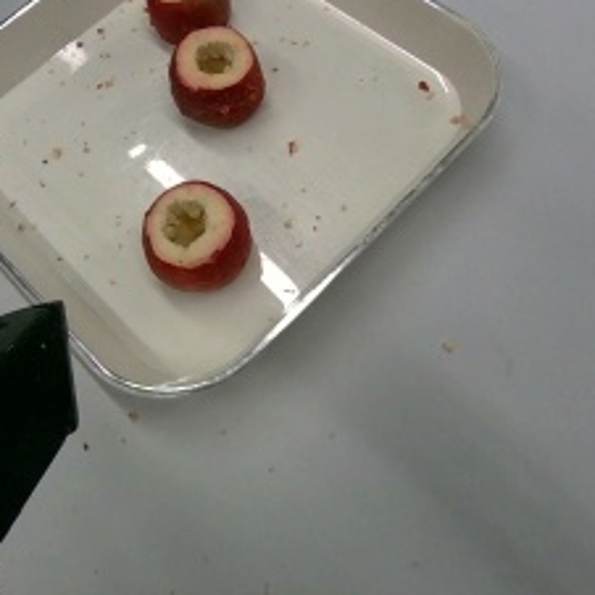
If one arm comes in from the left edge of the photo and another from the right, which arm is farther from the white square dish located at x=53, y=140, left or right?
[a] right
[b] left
a
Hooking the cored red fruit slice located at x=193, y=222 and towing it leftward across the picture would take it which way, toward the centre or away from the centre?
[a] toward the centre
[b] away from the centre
b
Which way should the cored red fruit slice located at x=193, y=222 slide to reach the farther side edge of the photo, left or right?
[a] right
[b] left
a
